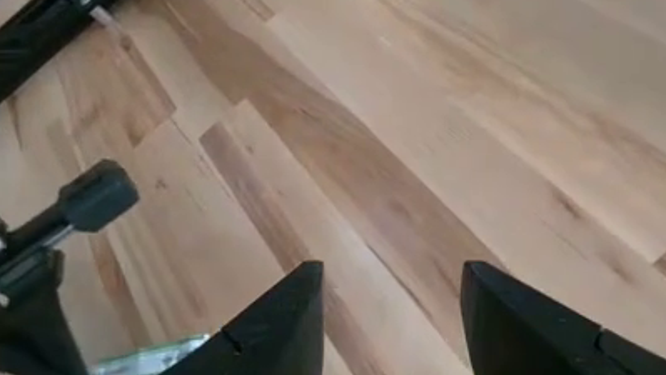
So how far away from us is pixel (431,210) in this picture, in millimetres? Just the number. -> 278
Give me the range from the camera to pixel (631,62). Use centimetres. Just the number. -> 26.8
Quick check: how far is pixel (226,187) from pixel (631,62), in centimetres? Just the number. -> 24.0
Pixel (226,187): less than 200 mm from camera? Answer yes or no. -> No.
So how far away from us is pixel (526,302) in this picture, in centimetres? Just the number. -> 8.3
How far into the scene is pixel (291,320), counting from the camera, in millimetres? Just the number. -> 77
